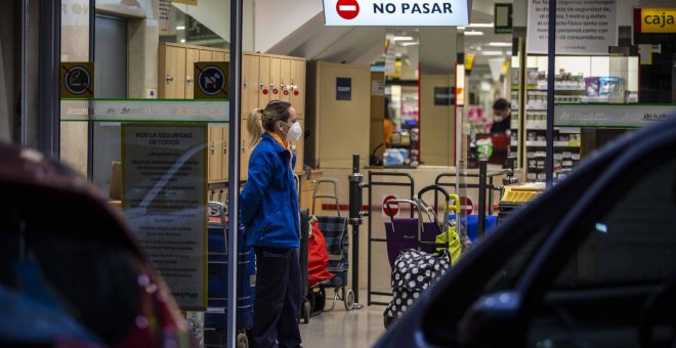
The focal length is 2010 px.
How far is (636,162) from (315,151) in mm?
16086

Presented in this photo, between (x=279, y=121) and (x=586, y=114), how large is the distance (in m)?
2.59

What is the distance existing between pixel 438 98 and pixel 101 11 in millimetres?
15319

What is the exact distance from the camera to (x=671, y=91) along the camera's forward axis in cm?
976

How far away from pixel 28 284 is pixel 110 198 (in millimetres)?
7153

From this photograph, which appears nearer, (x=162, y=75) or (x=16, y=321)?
(x=16, y=321)

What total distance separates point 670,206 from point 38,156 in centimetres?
419

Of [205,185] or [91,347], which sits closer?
[91,347]

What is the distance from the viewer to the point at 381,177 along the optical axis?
1688 centimetres

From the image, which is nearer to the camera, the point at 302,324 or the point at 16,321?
the point at 16,321

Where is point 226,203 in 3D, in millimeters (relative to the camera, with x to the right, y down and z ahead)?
(-600, 158, 10855)

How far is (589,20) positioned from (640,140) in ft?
19.5

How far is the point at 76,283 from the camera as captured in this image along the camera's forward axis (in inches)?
160

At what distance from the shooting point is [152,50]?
12150 mm

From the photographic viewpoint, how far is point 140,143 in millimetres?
10651

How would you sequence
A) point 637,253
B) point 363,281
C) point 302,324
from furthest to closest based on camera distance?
point 363,281 → point 302,324 → point 637,253

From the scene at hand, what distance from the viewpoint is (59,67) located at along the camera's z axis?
1128 cm

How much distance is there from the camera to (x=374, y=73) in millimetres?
22116

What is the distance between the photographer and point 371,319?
1521 cm

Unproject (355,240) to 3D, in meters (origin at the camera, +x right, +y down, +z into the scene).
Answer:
(0.14, 0.52, 15.94)

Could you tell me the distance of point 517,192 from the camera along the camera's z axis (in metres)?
12.0

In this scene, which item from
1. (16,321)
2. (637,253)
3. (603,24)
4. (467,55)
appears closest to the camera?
(16,321)

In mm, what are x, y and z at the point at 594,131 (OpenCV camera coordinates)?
(1249, -207, 9781)
